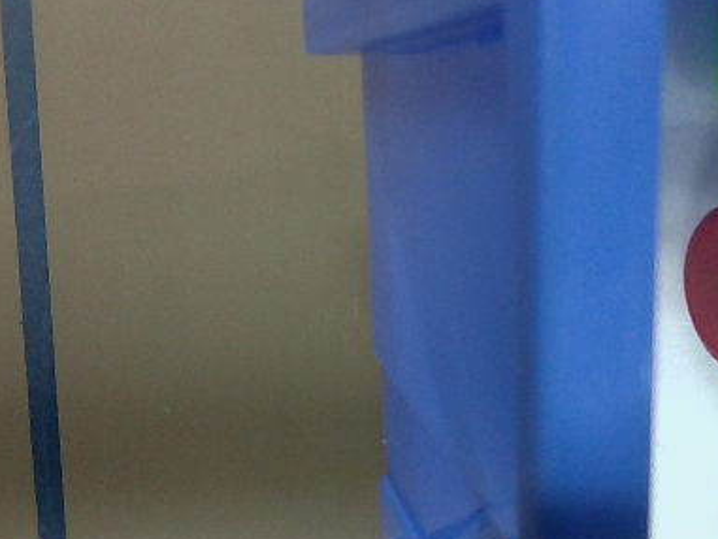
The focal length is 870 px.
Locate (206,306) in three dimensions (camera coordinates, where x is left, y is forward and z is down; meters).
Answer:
(0.056, 0.331, 0.014)

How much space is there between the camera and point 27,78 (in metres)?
0.31

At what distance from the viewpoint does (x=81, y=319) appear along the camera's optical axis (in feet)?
1.09

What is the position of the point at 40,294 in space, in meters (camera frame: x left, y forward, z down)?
(0.115, 0.330, 0.009)

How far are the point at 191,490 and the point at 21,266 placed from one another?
105 millimetres

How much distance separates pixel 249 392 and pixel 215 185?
0.08 m

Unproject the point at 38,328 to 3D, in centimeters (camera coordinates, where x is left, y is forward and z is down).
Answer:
(11.7, 33.2, 2.2)

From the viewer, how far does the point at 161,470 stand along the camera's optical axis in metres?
0.34

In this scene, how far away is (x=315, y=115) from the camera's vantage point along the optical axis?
1.042 feet

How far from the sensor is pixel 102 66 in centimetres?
31.4

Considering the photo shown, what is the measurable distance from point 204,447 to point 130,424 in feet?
0.09

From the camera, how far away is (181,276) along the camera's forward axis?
32.9 centimetres

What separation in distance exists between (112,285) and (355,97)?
0.11 metres

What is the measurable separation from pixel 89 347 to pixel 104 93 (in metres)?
0.09

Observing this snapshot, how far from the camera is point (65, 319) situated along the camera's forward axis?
0.33m

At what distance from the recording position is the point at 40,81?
315 millimetres

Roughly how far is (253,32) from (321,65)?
26 mm

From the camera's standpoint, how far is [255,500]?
346 millimetres
